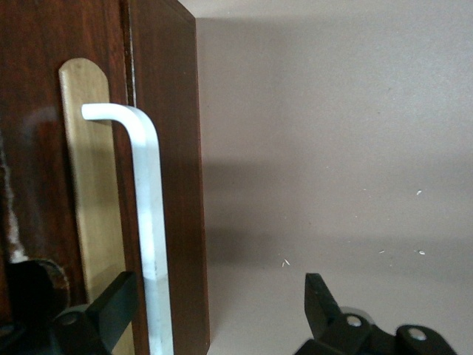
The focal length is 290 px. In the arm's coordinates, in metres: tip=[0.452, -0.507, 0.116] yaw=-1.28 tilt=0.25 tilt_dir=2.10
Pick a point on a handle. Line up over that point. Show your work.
Handle: at (149, 222)
Going straight down, the gripper lands at: (259, 224)
Offset right in the picture: about -0.025 m
Offset up in the picture: about 0.047 m
Picture right, in the arm's axes = (cos(yaw), sin(yaw)) = (cos(-1.28), sin(-1.28)) = (0.287, -0.958)
Picture up, in the arm's axes = (-sin(yaw), cos(yaw)) = (0.958, 0.287)
Move = offset right * picture right + offset up * picture up = -0.025 * (0.287, -0.958) + 0.047 * (0.958, 0.287) = (0.038, 0.037) m
Target = tip + move = (0.452, -0.507) + (0.038, 0.037) = (0.490, -0.470) m
Length of the move = sqrt(0.038^2 + 0.037^2) = 0.053 m
Lined up before moving (within 0.02 m)? 0.053 >= 0.02, so no
